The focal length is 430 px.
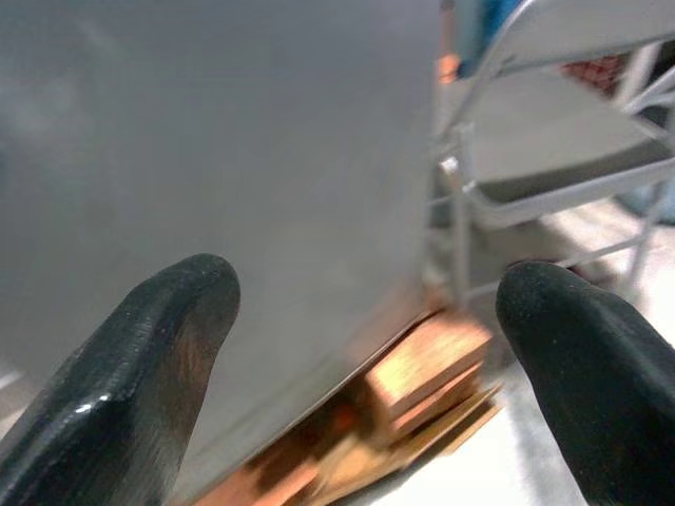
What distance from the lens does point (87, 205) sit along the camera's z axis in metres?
0.245

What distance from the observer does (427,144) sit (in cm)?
45.2

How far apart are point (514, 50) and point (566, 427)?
1.592 feet

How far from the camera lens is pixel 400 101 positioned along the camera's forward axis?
15.20 inches

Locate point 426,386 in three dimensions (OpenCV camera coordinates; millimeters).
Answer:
(139, 221, 694)

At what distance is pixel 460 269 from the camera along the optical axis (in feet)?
2.414

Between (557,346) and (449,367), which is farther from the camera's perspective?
(449,367)

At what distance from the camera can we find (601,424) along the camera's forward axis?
0.222 feet

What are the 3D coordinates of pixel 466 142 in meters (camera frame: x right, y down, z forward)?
(0.183, -0.156, 0.621)

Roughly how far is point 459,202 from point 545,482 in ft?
1.715

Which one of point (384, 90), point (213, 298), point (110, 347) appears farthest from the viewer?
point (384, 90)

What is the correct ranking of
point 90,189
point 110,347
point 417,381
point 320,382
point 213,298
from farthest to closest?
1. point 417,381
2. point 320,382
3. point 90,189
4. point 213,298
5. point 110,347

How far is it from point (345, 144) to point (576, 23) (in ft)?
0.957

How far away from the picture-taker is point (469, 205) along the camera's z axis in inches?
26.02

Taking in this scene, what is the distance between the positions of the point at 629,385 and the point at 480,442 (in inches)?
33.38

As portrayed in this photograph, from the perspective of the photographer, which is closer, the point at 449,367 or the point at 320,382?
the point at 320,382

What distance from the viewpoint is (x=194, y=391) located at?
80 mm

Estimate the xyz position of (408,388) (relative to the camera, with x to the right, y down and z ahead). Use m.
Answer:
(0.109, 0.222, 0.685)

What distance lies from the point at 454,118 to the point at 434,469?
2.015 feet

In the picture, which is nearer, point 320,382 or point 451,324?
point 320,382

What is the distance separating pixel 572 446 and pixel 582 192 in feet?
2.248

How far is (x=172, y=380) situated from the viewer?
2.69 inches

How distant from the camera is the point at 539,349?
86 mm
